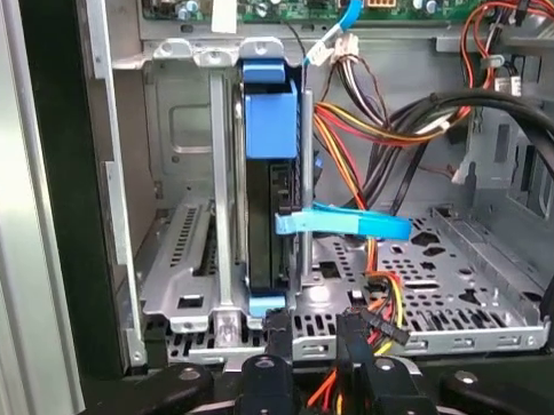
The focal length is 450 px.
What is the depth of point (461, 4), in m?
0.312
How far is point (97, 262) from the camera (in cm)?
17.9
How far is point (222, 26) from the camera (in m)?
0.254
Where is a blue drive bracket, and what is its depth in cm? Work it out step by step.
Pixel: (327, 218)
Opposite edges: (276, 218), (410, 223)
Apparent size = √((410 − 276)² + (223 − 218)²) = 134 px
Actual size ≈ 6.0 cm
Depth = focal length × actual size / apparent size = 450 × 6.0 / 134 = 20.1 cm
